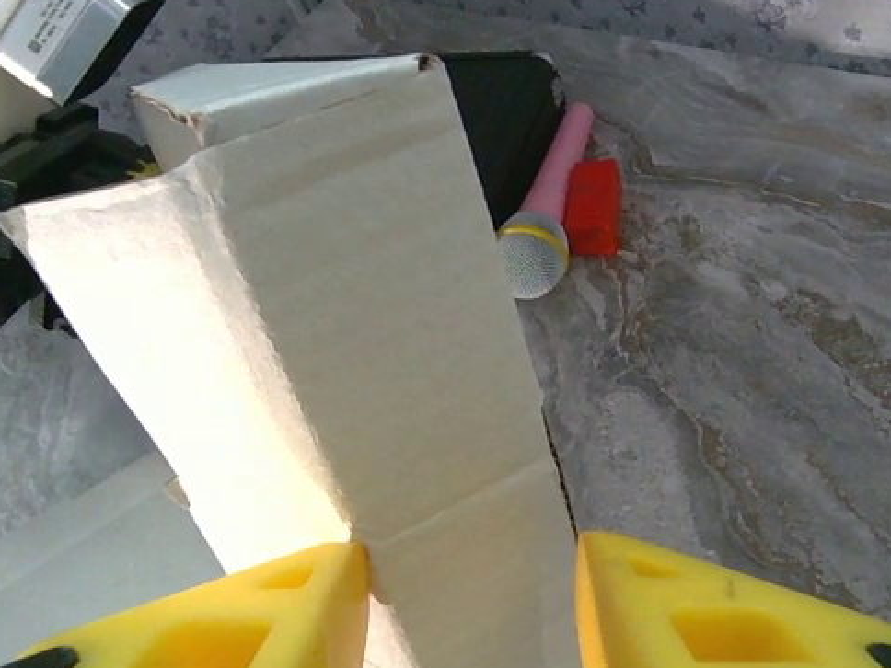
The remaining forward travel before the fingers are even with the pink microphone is 351 millimeters.
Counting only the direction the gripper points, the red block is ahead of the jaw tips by 397 millimeters.
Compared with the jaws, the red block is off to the right.
